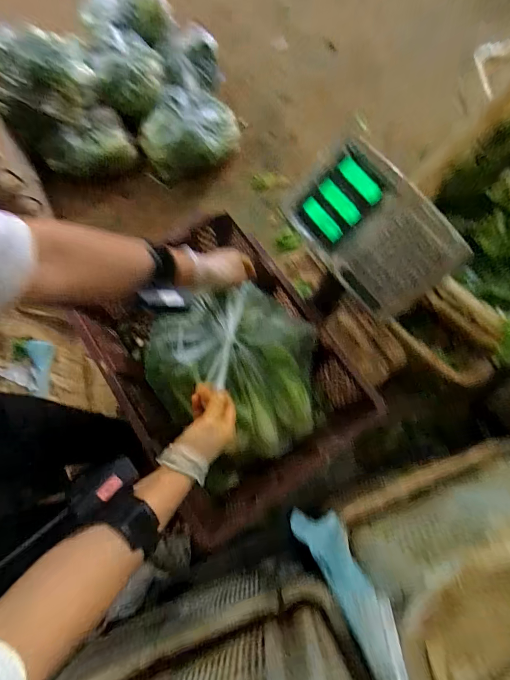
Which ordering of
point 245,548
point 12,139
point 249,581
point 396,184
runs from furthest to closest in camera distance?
point 12,139, point 245,548, point 249,581, point 396,184

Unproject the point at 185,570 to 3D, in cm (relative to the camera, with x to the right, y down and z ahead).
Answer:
(-21.1, 69.7, 101.2)

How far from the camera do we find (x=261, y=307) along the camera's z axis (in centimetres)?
52.5

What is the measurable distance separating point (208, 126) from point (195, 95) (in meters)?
0.104

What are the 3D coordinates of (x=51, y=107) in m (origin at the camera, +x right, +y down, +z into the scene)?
(-0.737, -0.842, 1.209)

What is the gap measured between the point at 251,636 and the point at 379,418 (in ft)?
2.919

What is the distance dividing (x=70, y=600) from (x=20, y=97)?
1516mm

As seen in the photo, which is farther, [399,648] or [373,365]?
[373,365]

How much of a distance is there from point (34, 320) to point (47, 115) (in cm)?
74.8

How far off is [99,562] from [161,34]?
5.936ft

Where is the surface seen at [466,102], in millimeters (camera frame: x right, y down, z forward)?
(924, -1038, 1459)

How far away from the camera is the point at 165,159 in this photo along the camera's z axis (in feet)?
4.556

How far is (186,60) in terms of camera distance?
1.461 m

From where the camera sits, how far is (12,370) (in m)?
1.216

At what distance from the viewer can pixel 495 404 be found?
3.475 feet

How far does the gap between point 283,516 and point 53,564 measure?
854mm

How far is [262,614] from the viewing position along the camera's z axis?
0.621 meters

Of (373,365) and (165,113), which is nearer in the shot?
(373,365)

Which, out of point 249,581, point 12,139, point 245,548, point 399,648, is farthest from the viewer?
point 12,139

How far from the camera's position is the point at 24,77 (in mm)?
1115

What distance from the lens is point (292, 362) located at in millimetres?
504

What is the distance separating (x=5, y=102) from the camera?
1.153 meters

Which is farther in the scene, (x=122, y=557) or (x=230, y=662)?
(x=230, y=662)
